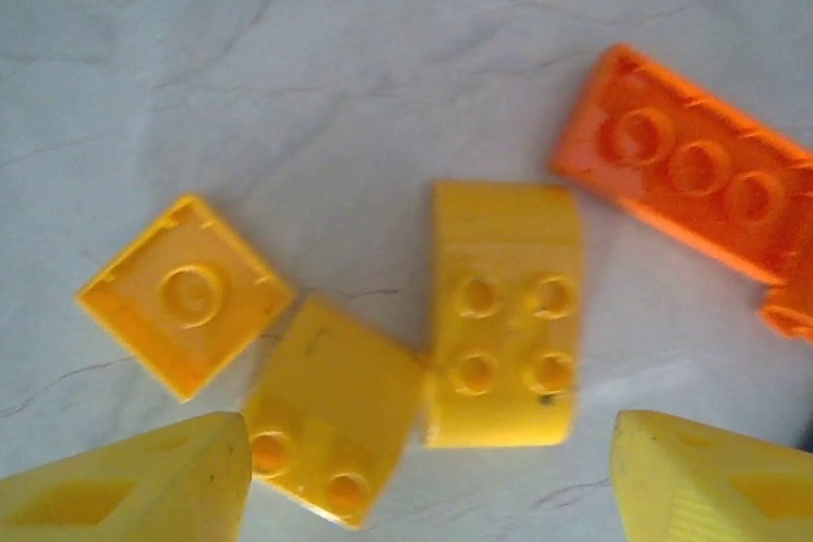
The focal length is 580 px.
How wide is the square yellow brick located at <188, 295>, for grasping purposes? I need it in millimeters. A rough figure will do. 32 mm
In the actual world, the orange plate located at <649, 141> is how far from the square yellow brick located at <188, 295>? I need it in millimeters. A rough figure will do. 108 mm
